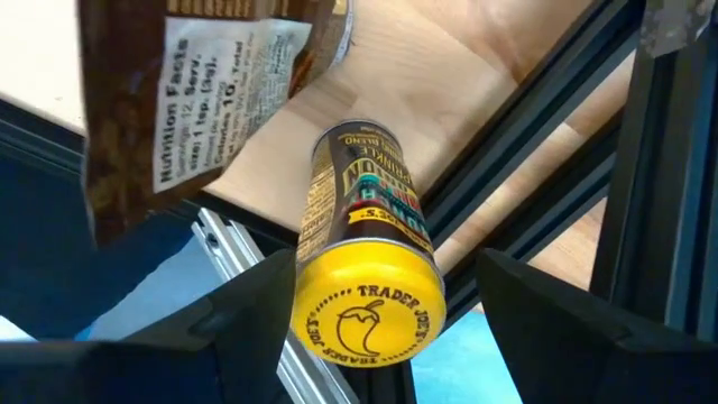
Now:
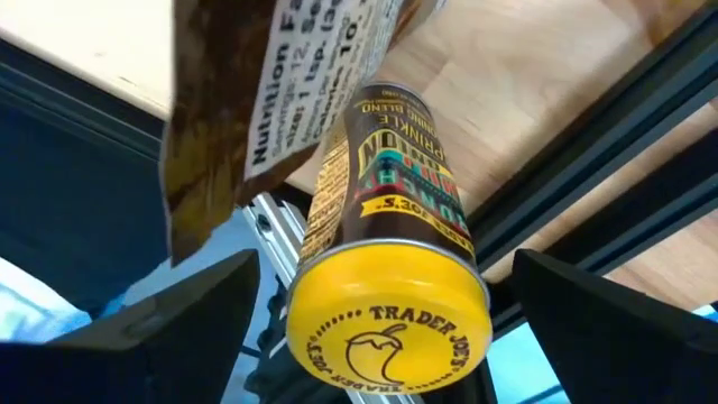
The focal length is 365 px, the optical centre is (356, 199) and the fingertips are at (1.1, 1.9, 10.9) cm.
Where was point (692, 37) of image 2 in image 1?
[541, 78]
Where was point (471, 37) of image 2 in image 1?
[375, 79]
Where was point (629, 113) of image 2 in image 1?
[503, 136]
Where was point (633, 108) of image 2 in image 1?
[505, 132]
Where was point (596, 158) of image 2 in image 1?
[484, 174]
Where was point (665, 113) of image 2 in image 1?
[531, 135]
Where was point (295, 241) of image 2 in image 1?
[240, 255]
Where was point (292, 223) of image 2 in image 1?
[237, 239]
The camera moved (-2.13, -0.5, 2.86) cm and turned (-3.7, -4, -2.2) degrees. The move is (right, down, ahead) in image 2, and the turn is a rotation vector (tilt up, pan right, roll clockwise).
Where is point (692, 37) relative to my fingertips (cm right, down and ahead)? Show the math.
In image 1: (541, 78)
Lens distortion: small
With the camera's turn undone = (541, 78) rotated by (3.7, 4, 2.2) degrees = (585, 54)
Parallax in x = 585 - 692 = -107 px
Pixels from centre = 585 - 356 = 229 px
Depth = (focal length × move right - pixels from centre × move ahead) / parallax = (365 × (-2.13) - 229 × 2.86) / (-107) = (-777.45 - 654.94) / (-107) = -1432.39 / (-107) = 13.4 cm
Right of the camera ≈ 12.5 cm
Down from the camera ≈ -6.0 cm
Offset = (right, down, depth) - fingertips = (12.5, -6.0, 13.4) - (1.1, 1.9, 10.9) = (11.4, -7.9, 2.5) cm
Between the fingers? no
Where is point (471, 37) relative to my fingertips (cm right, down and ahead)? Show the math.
In image 1: (375, 79)
Lens distortion: small
With the camera's turn undone = (375, 79) rotated by (3.7, 4, 2.2) degrees = (407, 53)
Parallax in x = 407 - 471 = -64 px
Pixels from centre = 407 - 356 = 51 px
Depth = (focal length × move right - pixels from centre × move ahead) / parallax = (365 × (-2.13) - 51 × 2.86) / (-64) = (-777.45 - 145.86) / (-64) = -923.31 / (-64) = 14.4 cm
Right of the camera = (x - centre x) × depth / focal length = (471 - 356) × 14.4 / 365 = 4.5 cm
Down from the camera = (y - centre y) × depth / focal length = (37 - 199) × 14.4 / 365 = -6.4 cm
Offset = (right, down, depth) - fingertips = (4.5, -6.4, 14.4) - (1.1, 1.9, 10.9) = (3.4, -8.3, 3.5) cm
Between the fingers? no
